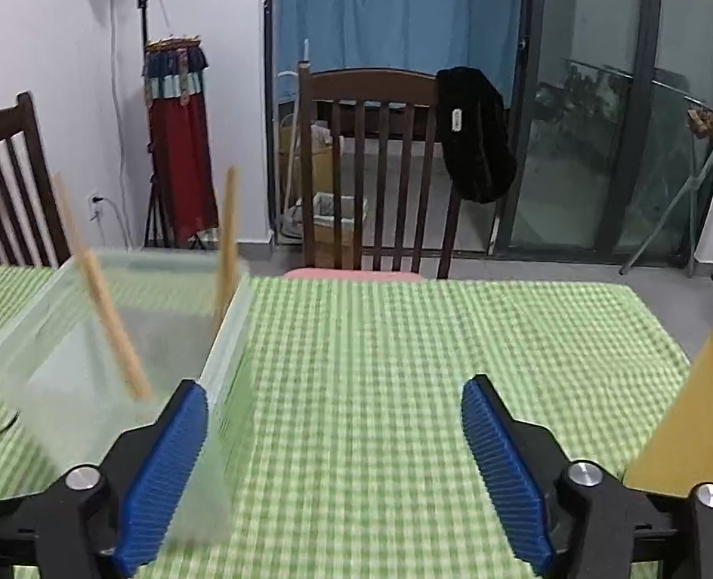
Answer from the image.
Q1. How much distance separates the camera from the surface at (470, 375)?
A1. approximately 47 centimeters

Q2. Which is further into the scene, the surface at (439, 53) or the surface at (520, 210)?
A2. the surface at (439, 53)

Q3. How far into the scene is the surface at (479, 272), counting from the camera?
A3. approximately 212 centimeters

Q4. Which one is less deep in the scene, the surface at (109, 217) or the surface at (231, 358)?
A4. the surface at (231, 358)

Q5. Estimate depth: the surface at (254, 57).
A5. approximately 160 centimeters

